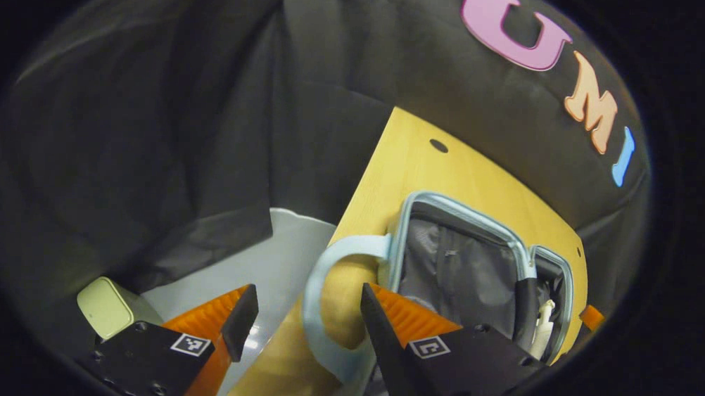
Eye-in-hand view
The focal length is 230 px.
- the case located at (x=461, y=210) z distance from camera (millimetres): 269
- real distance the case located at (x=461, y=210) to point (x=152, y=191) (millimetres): 623
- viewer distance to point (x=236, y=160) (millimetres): 610
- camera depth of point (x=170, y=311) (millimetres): 500
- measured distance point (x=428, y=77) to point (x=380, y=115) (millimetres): 191
